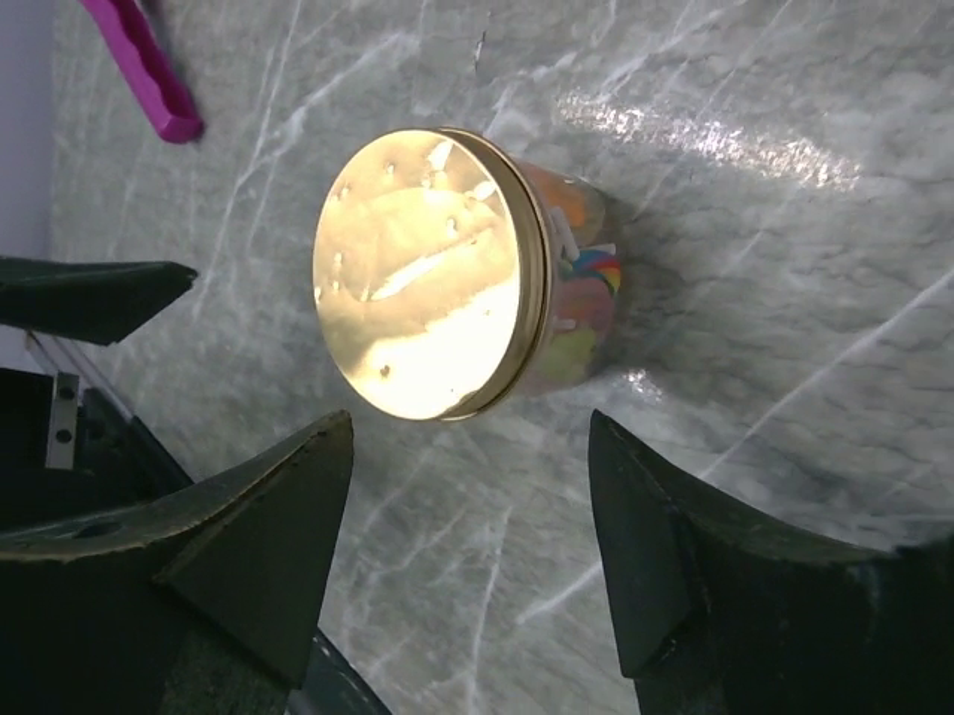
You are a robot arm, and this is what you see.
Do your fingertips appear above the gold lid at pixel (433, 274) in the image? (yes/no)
no
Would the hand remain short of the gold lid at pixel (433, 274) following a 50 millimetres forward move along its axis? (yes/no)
no
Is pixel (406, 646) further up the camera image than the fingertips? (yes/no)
no
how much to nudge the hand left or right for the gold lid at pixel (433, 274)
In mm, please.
10 millimetres to the left
